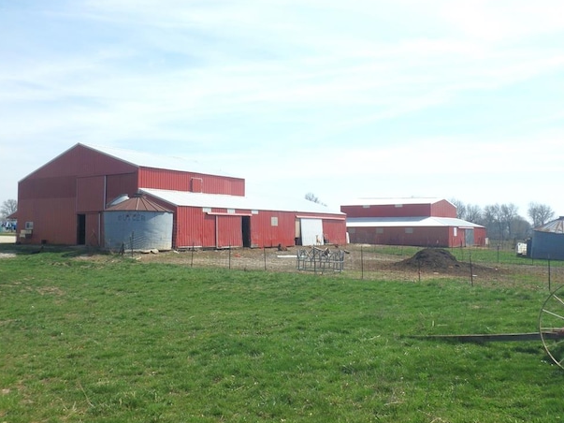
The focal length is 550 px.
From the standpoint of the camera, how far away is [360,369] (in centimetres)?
880

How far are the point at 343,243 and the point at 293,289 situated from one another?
1642 inches

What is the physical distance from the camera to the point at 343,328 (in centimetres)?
1157

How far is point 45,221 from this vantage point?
47.4m

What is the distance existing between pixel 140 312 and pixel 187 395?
25.0ft

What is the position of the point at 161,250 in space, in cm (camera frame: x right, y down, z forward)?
(-825, 266, 3755)

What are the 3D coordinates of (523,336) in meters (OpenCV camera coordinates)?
(3.91, 2.02, 8.95)

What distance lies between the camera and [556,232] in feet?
156

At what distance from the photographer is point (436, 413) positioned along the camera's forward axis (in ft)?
22.2

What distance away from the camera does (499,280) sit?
22.7 metres

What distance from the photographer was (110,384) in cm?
884

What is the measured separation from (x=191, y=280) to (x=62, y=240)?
2865 cm

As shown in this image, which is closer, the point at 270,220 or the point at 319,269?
the point at 319,269

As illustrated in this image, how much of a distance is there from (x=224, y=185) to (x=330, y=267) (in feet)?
82.1

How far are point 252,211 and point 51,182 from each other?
1774 cm

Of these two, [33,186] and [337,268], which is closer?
[337,268]

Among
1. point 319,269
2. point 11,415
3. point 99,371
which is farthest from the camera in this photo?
point 319,269

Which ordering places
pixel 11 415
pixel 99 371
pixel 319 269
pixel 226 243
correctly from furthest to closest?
pixel 226 243 → pixel 319 269 → pixel 99 371 → pixel 11 415

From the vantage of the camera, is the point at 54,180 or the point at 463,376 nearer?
the point at 463,376

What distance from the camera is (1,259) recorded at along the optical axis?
3172 centimetres

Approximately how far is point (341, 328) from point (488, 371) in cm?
395

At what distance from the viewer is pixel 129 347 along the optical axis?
11.3 meters

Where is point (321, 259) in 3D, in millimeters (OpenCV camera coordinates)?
(1883, 2311, 26387)
